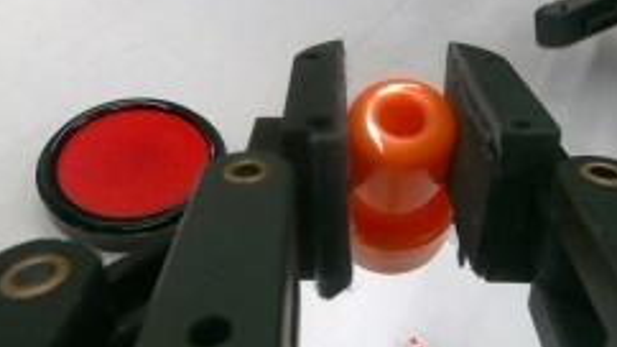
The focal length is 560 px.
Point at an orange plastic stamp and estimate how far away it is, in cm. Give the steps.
Pixel: (404, 126)
Opposite edges: (402, 80), (402, 271)
Size in the image = 271 - 80 = 191 px
Actual size ≈ 3.8 cm
Depth = focal length * actual size / size in the image = 560 * 3.8 / 191 = 11.1 cm
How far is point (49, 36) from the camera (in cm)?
27.0
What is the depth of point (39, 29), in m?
0.272
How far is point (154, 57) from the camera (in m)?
0.273
